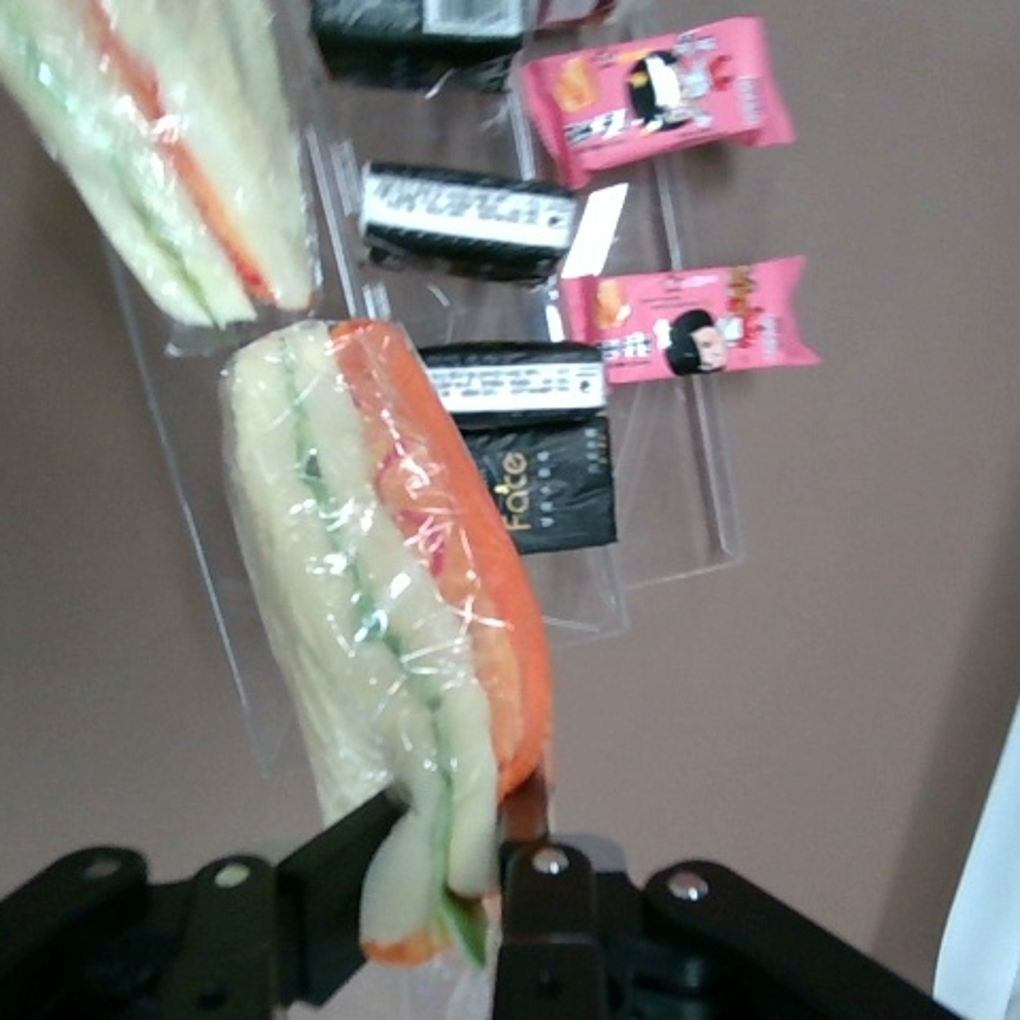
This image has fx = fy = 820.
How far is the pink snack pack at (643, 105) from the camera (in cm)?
37.2
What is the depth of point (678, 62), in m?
0.357
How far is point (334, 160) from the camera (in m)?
0.285
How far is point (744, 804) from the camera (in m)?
0.500
